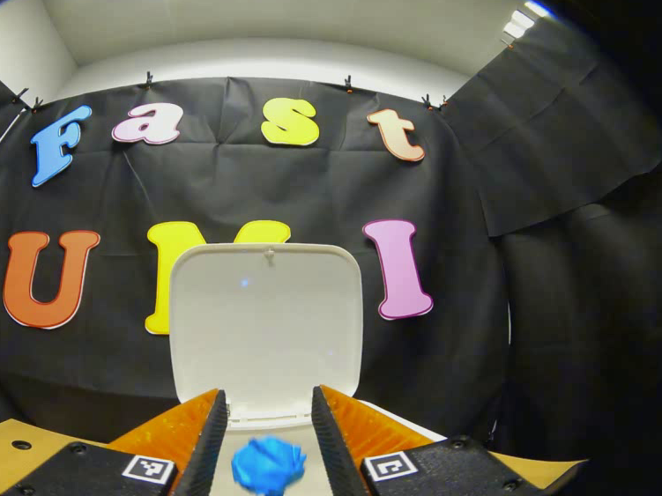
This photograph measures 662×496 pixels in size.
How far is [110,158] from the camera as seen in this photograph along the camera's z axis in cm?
56.0

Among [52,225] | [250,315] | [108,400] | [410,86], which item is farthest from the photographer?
[410,86]

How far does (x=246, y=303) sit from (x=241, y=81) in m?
0.944

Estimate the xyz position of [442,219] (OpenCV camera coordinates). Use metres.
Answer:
(0.341, -0.100, 0.803)

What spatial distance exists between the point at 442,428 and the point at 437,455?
2.562ft

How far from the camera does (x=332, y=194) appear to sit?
753 millimetres

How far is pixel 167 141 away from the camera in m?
0.645

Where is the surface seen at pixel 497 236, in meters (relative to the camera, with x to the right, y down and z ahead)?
(0.537, -0.052, 0.787)

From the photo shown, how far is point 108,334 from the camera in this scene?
413 mm

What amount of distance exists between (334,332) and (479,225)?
2.429 feet

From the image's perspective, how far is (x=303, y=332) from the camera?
0.815 ft

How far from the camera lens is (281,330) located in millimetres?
242

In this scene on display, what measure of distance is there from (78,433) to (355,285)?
0.684 m

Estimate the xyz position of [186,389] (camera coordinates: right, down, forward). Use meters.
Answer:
(-0.127, 0.149, 0.203)

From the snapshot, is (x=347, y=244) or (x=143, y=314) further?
(x=347, y=244)

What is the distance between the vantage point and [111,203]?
1.733ft

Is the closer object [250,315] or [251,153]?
[250,315]

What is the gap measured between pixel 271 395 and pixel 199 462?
175 millimetres

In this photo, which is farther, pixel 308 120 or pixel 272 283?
pixel 308 120

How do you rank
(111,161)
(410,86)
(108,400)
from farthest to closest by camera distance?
(410,86) > (111,161) > (108,400)

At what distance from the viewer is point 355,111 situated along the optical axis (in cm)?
91.5

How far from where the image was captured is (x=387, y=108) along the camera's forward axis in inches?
38.25

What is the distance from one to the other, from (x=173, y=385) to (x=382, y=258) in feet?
1.873
